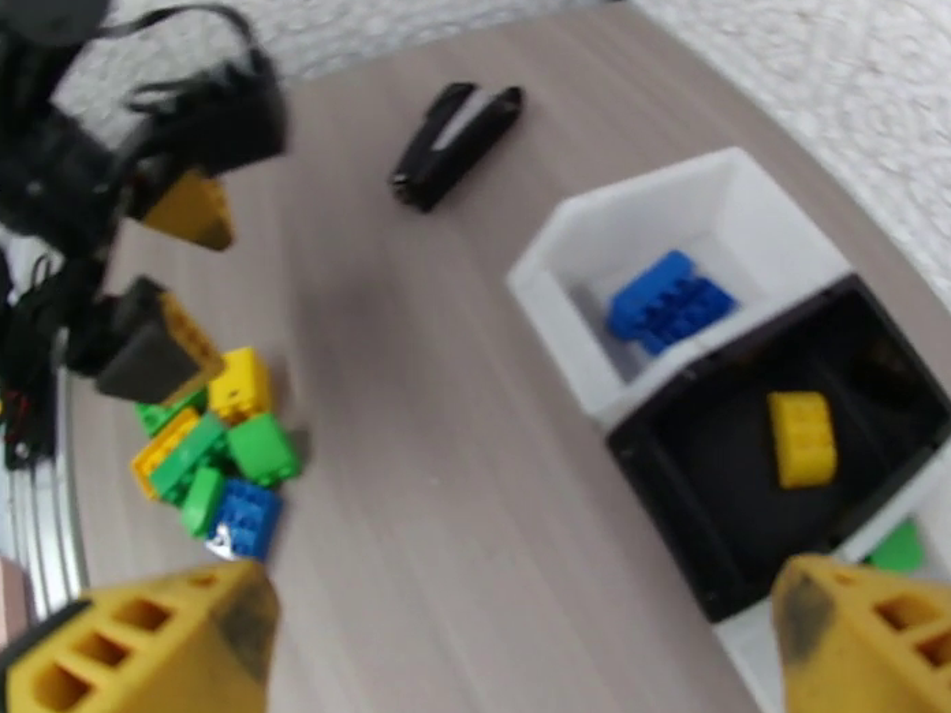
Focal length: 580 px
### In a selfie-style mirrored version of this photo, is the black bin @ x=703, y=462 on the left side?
Yes

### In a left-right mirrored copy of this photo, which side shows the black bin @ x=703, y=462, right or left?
Left

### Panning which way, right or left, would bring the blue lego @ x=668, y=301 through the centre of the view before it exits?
Right

